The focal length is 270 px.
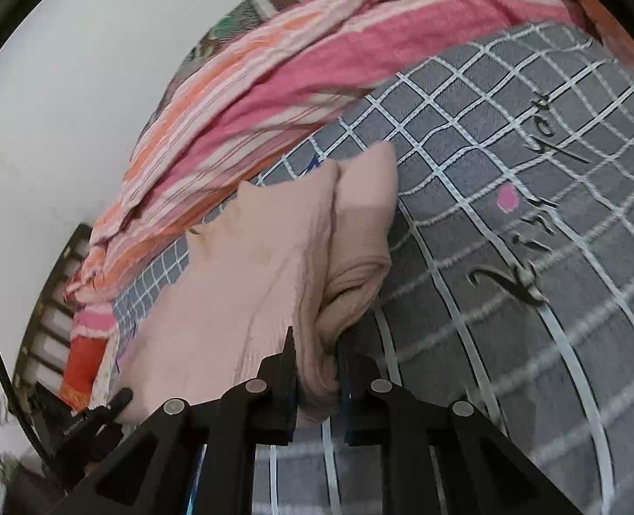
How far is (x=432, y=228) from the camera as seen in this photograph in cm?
16.2

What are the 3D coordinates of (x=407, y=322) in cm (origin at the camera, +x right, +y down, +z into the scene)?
(4.9, 3.5, 13.7)

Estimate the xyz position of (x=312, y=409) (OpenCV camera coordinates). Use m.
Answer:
(-0.002, 0.058, 0.090)

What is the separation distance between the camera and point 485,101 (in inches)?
6.52

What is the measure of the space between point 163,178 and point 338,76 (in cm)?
31.3

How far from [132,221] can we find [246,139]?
33.0cm

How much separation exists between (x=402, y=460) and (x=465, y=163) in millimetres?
193

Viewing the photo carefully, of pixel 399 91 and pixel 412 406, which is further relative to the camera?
pixel 399 91

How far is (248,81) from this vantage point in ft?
0.88

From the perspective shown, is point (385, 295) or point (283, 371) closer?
point (283, 371)

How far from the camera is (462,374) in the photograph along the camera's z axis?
0.10m

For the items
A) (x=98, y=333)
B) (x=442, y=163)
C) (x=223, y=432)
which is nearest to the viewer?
(x=223, y=432)

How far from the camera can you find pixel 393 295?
0.505 ft

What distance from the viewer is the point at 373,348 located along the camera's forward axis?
5.54 inches

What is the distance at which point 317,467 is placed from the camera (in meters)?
0.11

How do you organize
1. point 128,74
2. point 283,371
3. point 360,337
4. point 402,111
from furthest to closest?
1. point 128,74
2. point 402,111
3. point 360,337
4. point 283,371

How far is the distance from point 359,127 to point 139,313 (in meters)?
0.55

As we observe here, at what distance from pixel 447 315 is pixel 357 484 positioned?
0.10m

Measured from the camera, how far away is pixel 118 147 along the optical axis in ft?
1.99

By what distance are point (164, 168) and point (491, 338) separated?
0.45 meters

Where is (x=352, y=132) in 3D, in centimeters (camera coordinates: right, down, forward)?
(3.6, -13.0, 25.6)

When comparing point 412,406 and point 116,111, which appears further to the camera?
point 116,111

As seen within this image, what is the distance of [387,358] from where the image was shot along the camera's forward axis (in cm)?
13.2
